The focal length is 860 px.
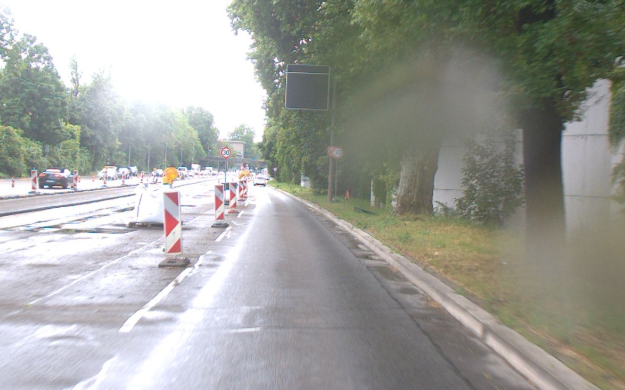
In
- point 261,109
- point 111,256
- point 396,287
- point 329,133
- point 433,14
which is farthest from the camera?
point 261,109

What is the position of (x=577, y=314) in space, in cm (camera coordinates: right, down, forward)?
(260, 112, 842)

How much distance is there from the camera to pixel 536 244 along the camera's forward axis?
13.7m

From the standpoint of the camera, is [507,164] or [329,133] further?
[329,133]

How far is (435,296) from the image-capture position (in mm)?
11069

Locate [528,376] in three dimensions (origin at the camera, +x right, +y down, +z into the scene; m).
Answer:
(1.70, 1.37, 6.78)

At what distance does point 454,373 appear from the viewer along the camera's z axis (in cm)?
681

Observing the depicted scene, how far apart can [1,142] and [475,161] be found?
62738 millimetres

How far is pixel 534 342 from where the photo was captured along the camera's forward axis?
289 inches

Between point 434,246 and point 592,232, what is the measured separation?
4.82m

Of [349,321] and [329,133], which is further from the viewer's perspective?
[329,133]

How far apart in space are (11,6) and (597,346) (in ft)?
192

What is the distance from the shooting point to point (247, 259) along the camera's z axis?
15551 mm

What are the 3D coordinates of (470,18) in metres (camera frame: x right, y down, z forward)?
(2.29, -2.43, 12.33)

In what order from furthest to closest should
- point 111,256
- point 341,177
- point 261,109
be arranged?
1. point 261,109
2. point 341,177
3. point 111,256

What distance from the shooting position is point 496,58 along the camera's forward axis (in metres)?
12.1

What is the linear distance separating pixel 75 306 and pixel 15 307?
2.17 ft

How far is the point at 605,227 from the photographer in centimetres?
2159

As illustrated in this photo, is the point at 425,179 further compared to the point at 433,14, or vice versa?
the point at 425,179

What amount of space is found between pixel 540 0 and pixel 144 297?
6.53 meters

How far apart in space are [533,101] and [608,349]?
18.0 feet

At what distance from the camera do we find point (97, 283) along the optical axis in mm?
11991

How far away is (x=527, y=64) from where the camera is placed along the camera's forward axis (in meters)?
11.9
